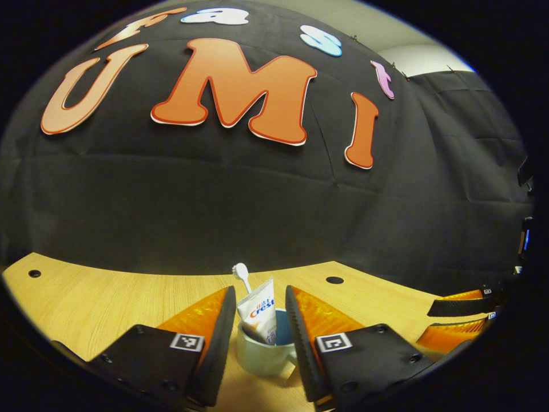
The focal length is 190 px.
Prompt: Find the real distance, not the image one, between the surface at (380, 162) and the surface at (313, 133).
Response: roughly 34.7 cm

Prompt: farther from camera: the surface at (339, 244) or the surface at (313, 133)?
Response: the surface at (339, 244)

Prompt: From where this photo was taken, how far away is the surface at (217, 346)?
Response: roughly 6.0 cm

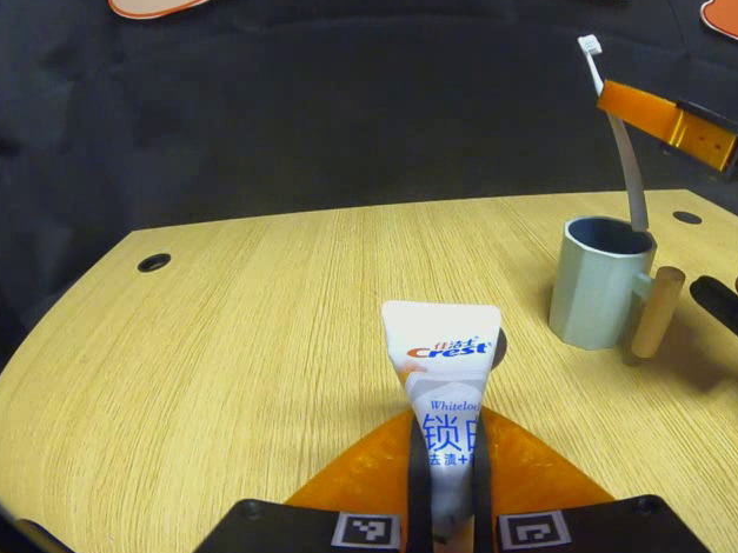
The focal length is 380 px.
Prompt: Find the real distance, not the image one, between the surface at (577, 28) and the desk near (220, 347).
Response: roughly 72.2 cm

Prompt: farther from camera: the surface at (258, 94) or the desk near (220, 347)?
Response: the surface at (258, 94)

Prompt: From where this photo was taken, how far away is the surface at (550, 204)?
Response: roughly 61.7 cm

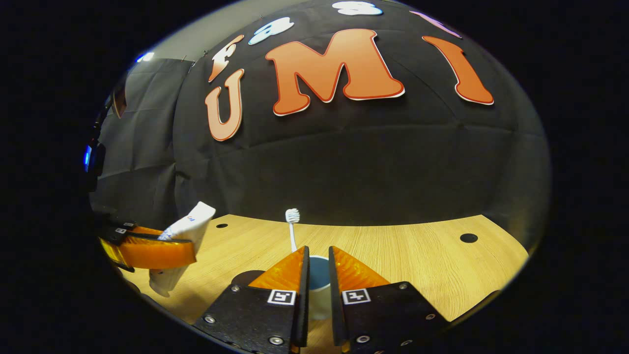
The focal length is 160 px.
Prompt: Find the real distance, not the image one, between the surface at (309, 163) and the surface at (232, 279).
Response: roughly 35.4 cm

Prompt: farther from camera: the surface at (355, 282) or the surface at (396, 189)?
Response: the surface at (396, 189)

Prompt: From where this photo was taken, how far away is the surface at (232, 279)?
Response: roughly 20.3 cm

